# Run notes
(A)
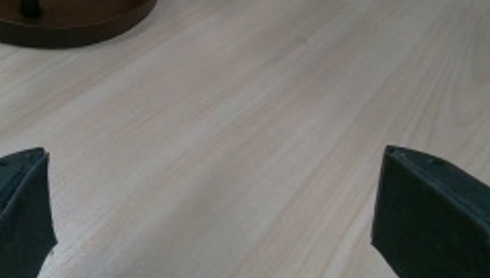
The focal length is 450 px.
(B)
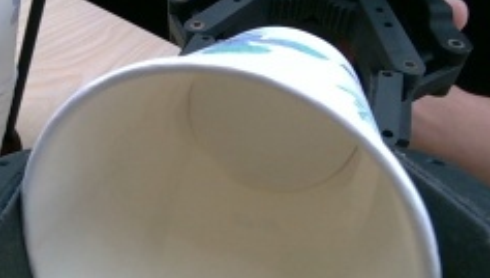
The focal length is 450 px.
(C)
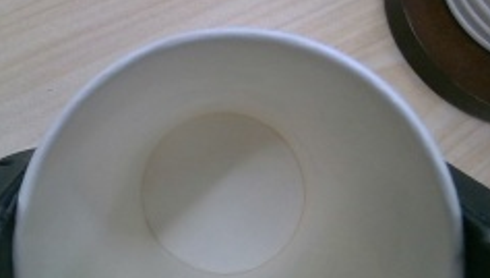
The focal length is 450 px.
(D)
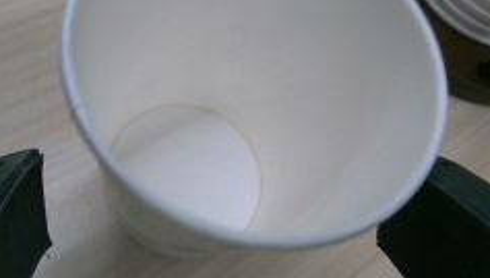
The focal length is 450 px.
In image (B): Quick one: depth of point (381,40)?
roughly 0.169 meters
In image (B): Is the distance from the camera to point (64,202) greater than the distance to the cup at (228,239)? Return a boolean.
false
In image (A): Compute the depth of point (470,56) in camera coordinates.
roughly 0.272 meters
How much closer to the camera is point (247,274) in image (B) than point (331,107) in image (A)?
0.104 meters
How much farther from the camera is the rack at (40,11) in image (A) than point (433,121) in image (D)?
0.084 meters
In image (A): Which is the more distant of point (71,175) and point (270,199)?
point (270,199)
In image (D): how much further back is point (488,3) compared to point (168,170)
roughly 0.039 meters
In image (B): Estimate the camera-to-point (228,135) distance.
roughly 0.131 meters
